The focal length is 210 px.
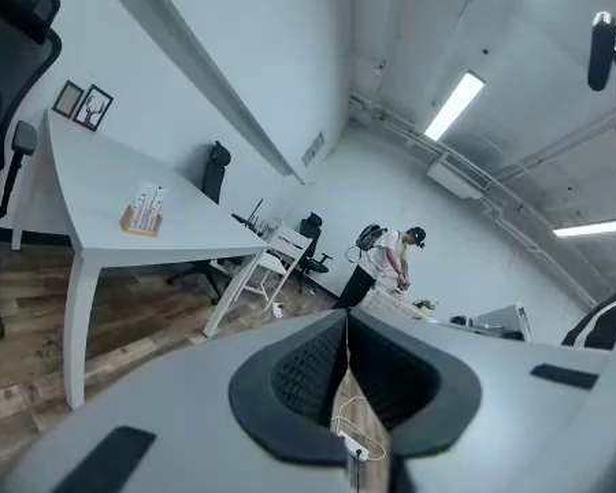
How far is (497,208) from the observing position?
2.33 m

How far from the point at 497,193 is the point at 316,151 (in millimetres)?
2996

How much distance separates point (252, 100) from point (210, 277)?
1427 millimetres

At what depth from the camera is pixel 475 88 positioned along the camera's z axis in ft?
3.37

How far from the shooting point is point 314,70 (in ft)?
5.12

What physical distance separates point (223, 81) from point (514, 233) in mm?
4299

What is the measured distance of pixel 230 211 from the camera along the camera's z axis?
2.29 m

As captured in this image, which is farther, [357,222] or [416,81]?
[357,222]

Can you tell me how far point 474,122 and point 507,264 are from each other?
2612 millimetres

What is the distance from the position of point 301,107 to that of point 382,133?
179.9 centimetres

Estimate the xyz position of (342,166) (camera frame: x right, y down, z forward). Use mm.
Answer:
(560, -1338, 3238)

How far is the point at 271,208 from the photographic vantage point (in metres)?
3.09

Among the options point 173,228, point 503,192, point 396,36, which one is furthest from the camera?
point 503,192

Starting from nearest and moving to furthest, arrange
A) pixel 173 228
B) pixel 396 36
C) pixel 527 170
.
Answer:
pixel 173 228, pixel 396 36, pixel 527 170

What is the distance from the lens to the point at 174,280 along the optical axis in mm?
1473

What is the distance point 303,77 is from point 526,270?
15.412 feet

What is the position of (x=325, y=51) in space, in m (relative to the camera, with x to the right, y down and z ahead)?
(0.084, -1.837, 1.451)

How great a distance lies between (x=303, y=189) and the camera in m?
3.37

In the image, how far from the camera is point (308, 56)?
1.38m

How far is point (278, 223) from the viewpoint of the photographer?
3.35 meters

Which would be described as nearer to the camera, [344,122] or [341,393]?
[341,393]

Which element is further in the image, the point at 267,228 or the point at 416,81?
the point at 267,228

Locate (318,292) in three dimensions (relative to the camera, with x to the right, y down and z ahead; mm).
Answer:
(149, 714, 3220)
